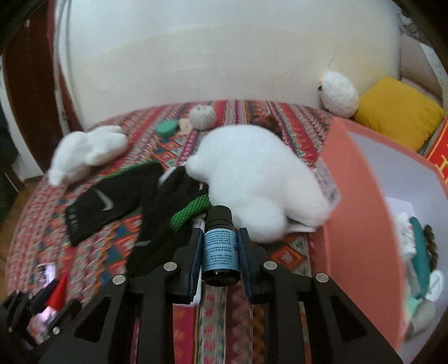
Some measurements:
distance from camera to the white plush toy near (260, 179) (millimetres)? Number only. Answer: 173
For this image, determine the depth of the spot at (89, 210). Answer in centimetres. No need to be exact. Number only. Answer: 23
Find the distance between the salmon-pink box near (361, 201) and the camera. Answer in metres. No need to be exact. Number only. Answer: 0.12
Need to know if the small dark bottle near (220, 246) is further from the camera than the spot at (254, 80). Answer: no
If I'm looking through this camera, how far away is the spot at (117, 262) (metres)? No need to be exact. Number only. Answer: 0.19
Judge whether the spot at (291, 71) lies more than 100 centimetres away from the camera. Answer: no
